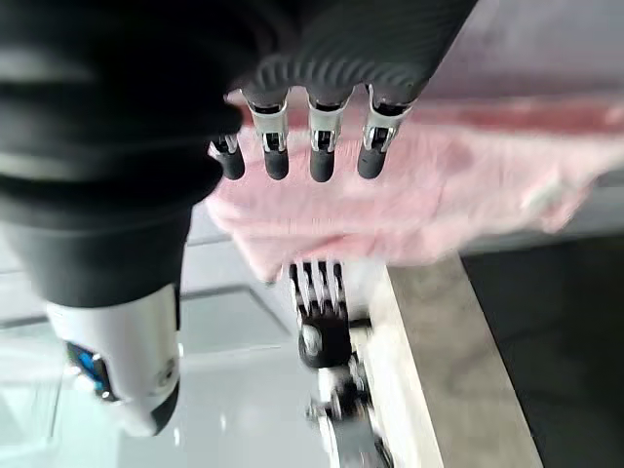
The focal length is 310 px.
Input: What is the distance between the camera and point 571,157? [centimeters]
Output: roughly 24 centimeters
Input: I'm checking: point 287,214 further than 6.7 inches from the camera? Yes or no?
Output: yes
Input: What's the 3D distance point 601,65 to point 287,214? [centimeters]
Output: roughly 27 centimeters
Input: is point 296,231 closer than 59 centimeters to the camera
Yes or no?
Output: yes
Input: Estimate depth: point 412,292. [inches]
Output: roughly 23 inches
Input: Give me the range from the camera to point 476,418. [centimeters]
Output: roughly 48 centimeters
